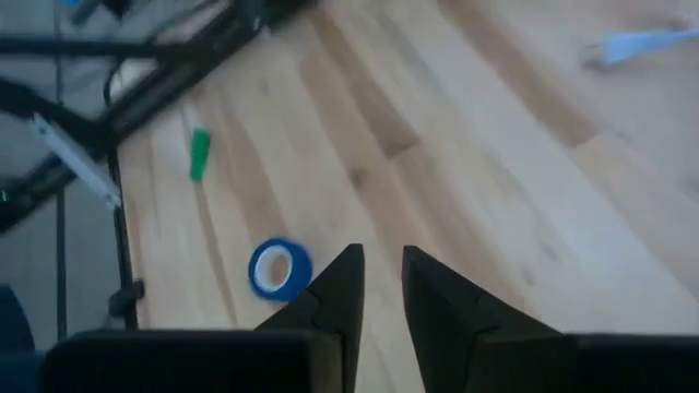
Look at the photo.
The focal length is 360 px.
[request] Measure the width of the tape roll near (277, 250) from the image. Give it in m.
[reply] 0.065 m or so.
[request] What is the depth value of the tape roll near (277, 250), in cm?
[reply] Maybe 35.9 cm.
